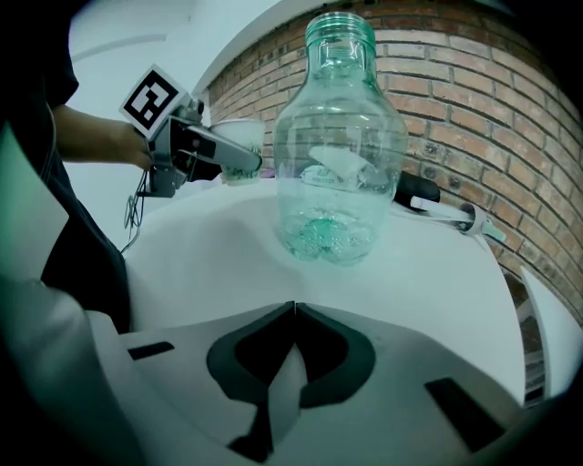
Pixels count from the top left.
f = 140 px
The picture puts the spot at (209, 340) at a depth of 95 millimeters.
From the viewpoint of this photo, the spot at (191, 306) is 107 millimeters away.
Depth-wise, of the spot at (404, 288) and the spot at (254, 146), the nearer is the spot at (404, 288).
